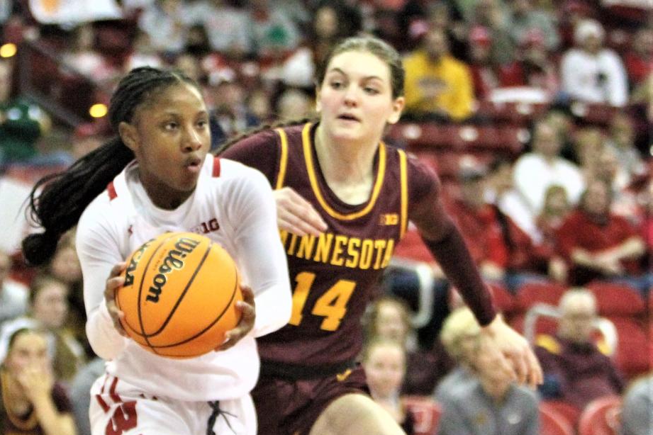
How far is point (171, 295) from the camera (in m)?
5.84
